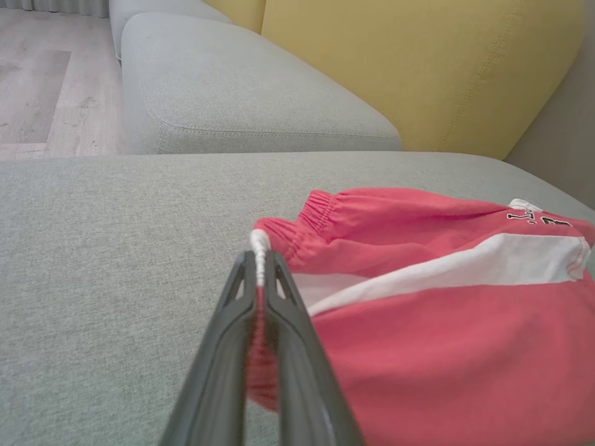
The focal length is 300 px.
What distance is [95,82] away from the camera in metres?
1.354

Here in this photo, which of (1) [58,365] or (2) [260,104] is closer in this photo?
(1) [58,365]

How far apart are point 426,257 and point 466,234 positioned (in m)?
0.060

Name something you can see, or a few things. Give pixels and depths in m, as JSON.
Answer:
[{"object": "yellow backrest", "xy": [419, 69], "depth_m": 0.746}]

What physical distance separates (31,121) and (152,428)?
1296 millimetres

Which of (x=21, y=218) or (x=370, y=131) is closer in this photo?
(x=21, y=218)

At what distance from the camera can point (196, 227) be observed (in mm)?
221

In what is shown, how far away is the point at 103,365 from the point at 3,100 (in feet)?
4.869

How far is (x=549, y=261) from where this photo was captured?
24.8cm

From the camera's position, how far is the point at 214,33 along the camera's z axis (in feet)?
3.179

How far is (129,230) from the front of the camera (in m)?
0.201

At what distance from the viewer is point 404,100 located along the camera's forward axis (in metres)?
0.780

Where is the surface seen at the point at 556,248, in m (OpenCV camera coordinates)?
(0.200, 0.020, 0.253)

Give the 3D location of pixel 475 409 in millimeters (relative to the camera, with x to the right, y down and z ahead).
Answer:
(83, 87, 145)

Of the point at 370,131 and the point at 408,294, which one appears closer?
the point at 408,294

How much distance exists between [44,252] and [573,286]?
1.259ft

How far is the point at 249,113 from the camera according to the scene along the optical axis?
53.4 cm

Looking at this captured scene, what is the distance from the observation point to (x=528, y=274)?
0.234 meters
